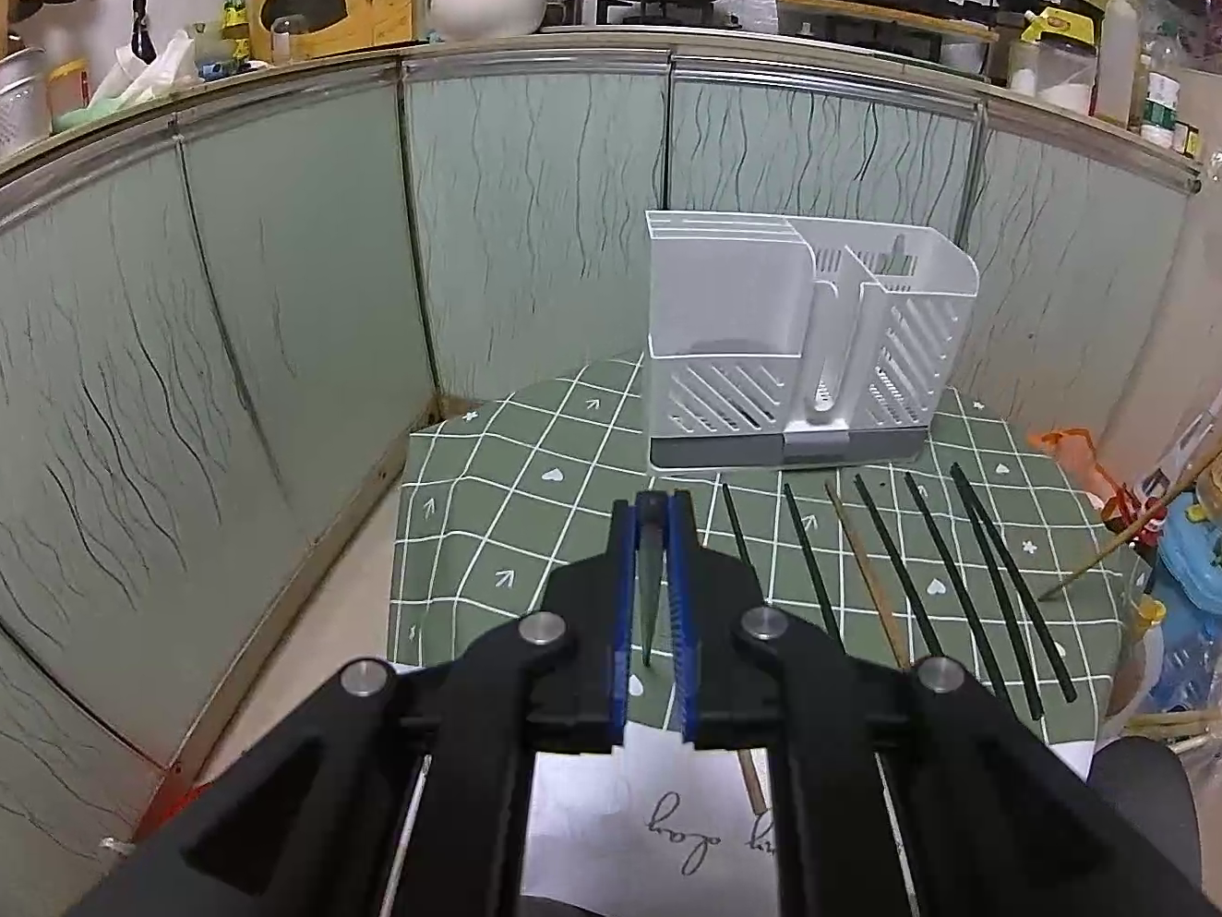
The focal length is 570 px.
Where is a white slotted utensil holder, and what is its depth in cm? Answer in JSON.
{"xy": [800, 339], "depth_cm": 37.7}
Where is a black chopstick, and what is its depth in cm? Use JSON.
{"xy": [979, 635], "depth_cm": 30.4}
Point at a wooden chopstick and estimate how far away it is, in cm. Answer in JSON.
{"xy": [877, 597], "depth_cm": 33.5}
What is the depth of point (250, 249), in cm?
57.0
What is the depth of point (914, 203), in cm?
73.0
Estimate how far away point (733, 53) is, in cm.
67.9
